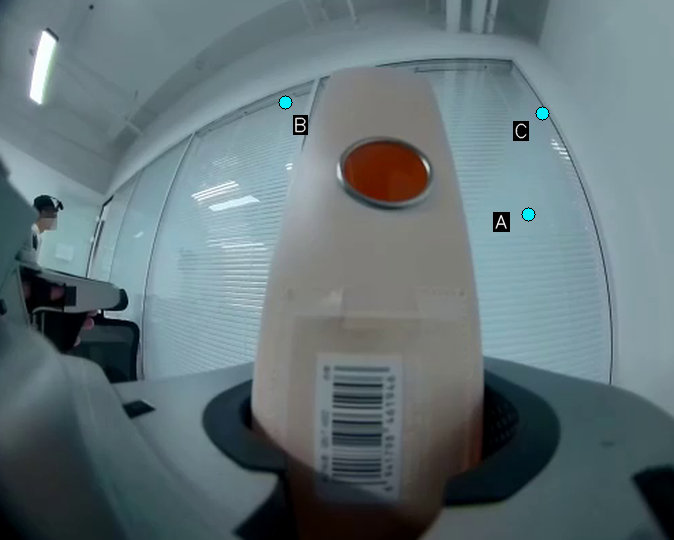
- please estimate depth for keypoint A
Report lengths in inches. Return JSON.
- {"answer_in": 18.5}
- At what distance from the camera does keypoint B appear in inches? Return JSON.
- {"answer_in": 39.4}
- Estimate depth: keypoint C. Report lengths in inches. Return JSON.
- {"answer_in": 17.9}
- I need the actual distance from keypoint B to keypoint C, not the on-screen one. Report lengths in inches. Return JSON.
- {"answer_in": 52.7}
